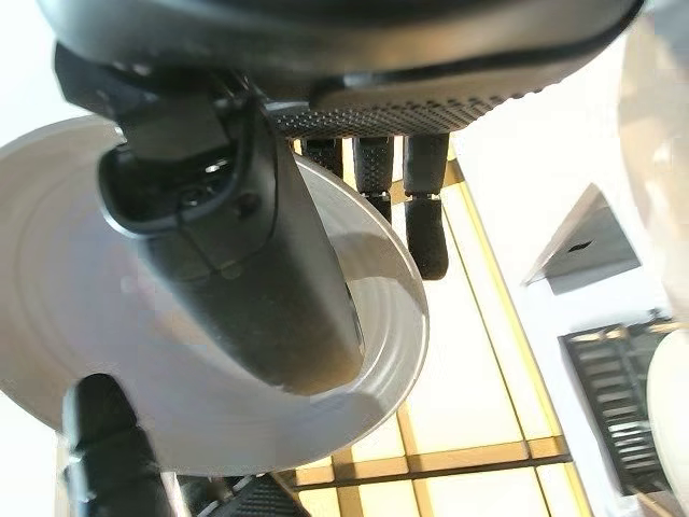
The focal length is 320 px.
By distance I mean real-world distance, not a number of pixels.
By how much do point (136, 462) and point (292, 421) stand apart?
96mm

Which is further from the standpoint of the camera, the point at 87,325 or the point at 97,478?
the point at 87,325

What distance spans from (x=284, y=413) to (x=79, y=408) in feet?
0.327

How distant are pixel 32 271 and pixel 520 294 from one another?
624 mm

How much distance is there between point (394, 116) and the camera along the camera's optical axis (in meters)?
0.071

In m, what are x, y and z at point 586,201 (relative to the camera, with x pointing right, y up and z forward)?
(0.168, 0.047, 0.226)

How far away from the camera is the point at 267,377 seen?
0.087 meters

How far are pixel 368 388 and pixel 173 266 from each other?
0.426 feet

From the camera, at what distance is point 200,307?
6.5 cm

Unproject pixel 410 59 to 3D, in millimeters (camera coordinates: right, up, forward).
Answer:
(9, 29, 46)

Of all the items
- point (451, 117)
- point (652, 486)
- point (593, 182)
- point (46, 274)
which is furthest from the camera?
point (652, 486)

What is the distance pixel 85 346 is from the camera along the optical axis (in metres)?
0.155

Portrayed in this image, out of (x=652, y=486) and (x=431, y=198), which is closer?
(x=431, y=198)

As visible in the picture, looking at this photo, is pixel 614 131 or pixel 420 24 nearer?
pixel 420 24

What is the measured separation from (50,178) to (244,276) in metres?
0.106

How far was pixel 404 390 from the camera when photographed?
0.492 feet

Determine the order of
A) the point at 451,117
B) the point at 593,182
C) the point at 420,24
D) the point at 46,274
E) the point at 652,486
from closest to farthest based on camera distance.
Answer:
the point at 420,24
the point at 451,117
the point at 46,274
the point at 593,182
the point at 652,486

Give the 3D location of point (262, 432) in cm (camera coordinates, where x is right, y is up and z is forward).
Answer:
(-4.4, -8.9, 17.7)

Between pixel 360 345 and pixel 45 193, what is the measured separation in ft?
0.417

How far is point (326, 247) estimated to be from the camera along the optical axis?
78mm

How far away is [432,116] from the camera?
0.072m

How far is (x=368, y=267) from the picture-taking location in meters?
0.133

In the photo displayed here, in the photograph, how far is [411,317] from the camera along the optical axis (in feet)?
0.433
